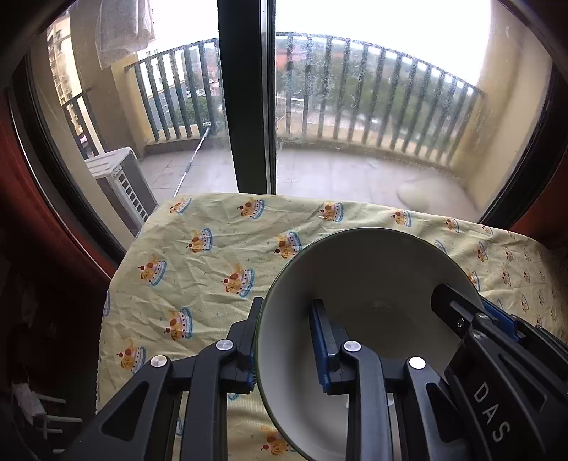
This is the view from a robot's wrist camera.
Is the cloth-draped table at (x=212, y=255) at less than 0.2 m from the camera? Reply YES or NO. -> NO.
What's the camera depth reading for pixel (x=209, y=120) in m? -> About 1.712 m.
Please estimate how far pixel (x=209, y=120) lies from the cloth-draped table at (x=212, y=255). (in m) -> About 1.983 m.
Measure how far pixel (x=300, y=123) and pixel (x=407, y=271) are from each other. (in m) -> About 0.416 m.
Tell me how far into the scene pixel (x=226, y=360) sits, measured from the camera. (in m) -> About 0.071 m.
Can you tell how far pixel (x=212, y=428) is from the camera in m? -> About 0.039 m.
Next: pixel (x=300, y=123) or pixel (x=117, y=291), which is closer to the camera? -> Pixel (x=117, y=291).
